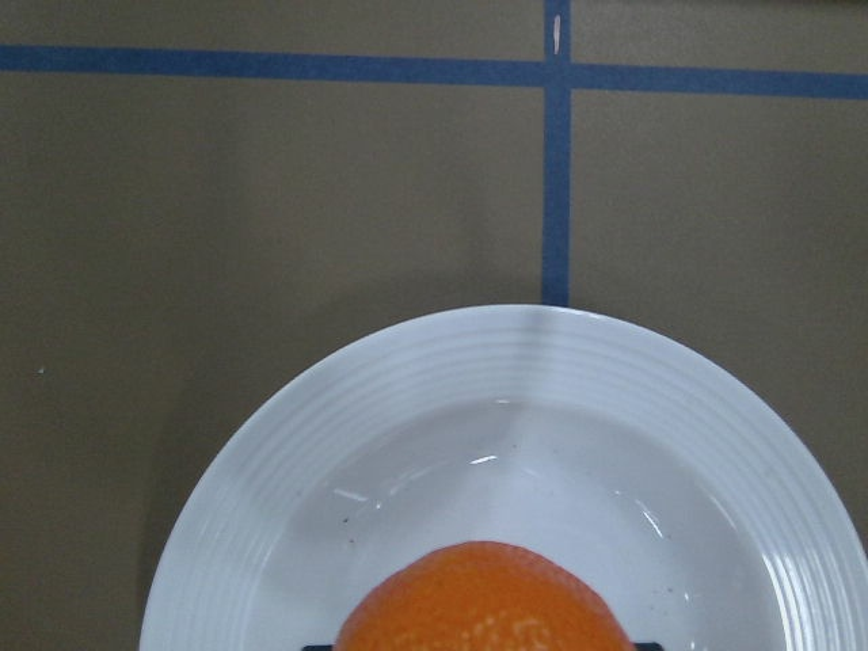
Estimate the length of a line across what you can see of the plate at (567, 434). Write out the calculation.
Actual size ≈ 18.4 cm
Opposite edges: (202, 478), (826, 478)
Apparent size = 826 − 202 = 624 px
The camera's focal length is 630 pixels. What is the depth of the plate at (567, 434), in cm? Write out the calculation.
Distance from the camera = focal length × actual size / apparent size = 630 × 18.4 / 624 = 18.6 cm
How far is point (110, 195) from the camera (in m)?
0.229
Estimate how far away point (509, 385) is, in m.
0.191
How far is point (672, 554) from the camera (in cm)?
20.2
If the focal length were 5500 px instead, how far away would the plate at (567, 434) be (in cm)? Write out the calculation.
Distance from the camera = focal length × actual size / apparent size = 5500 × 18.4 / 624 = 162.2 cm
